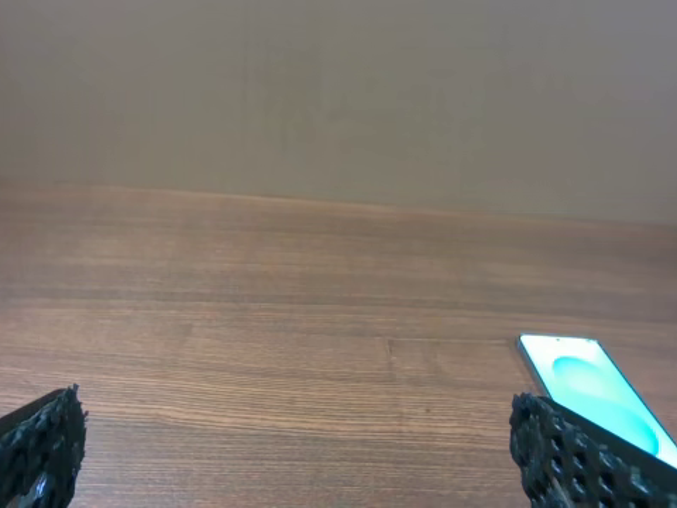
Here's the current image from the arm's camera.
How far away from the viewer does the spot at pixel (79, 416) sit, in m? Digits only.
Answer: 0.091
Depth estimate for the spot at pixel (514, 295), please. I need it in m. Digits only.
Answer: 0.473
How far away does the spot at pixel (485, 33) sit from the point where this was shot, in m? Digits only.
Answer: 0.535
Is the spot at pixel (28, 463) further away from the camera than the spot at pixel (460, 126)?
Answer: No
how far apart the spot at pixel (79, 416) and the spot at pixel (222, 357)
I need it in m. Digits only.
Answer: 0.263
